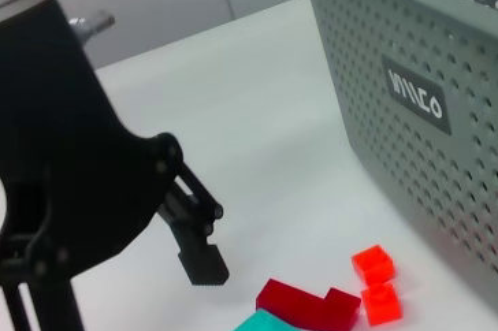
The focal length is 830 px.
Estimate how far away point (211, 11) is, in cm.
83.5
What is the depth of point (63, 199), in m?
0.29
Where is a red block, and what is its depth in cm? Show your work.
Pixel: (372, 263)
Endpoints: (358, 274), (391, 258)
Span in the image = √((391 − 358)² + (274 − 258)²) = 37 px
Actual span ≈ 1.8 cm
Distance = focal length × actual span / span in the image = 830 × 1.8 / 37 = 40.4 cm
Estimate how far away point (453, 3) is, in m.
0.27
